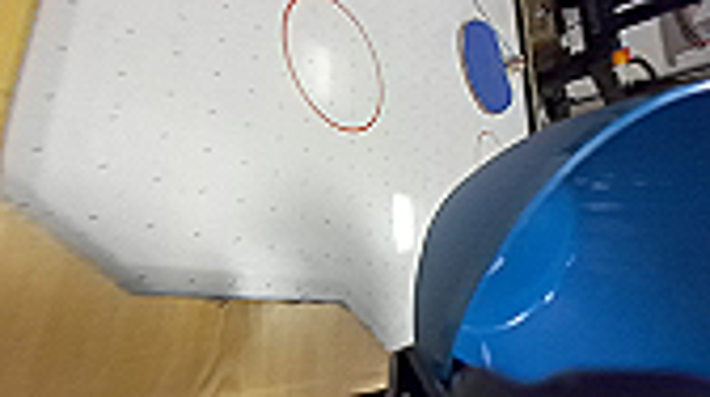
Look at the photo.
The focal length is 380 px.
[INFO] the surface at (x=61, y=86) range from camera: 167 millimetres
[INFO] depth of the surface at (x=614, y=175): 147 millimetres
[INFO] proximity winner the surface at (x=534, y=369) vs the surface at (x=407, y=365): The surface at (x=407, y=365)
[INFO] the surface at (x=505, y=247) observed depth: 87 millimetres
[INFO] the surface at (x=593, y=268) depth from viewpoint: 171 millimetres
